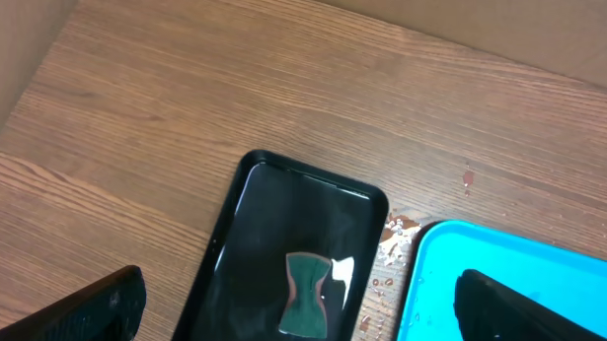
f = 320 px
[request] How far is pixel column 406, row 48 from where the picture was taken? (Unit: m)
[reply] roughly 0.471 m
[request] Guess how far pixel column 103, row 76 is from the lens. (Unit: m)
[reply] roughly 0.466 m
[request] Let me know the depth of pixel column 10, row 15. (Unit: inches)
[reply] roughly 16.8 in
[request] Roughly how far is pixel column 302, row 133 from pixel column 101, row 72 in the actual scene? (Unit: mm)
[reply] roughly 313 mm
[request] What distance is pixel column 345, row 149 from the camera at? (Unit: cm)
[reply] roughly 43.7 cm
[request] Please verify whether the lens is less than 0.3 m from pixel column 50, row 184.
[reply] no
